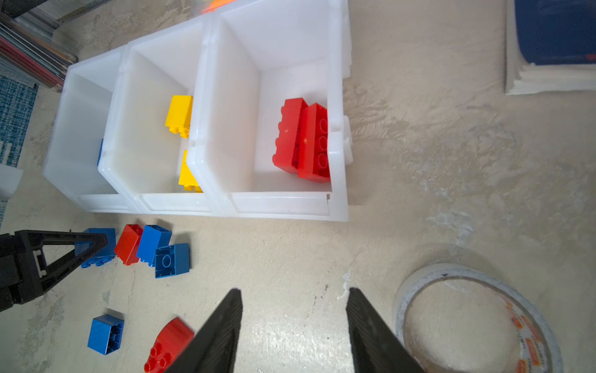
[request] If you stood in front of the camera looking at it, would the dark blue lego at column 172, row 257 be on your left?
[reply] no
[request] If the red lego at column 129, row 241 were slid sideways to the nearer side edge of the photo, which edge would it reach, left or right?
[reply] left
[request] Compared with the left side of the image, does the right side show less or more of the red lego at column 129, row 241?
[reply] less
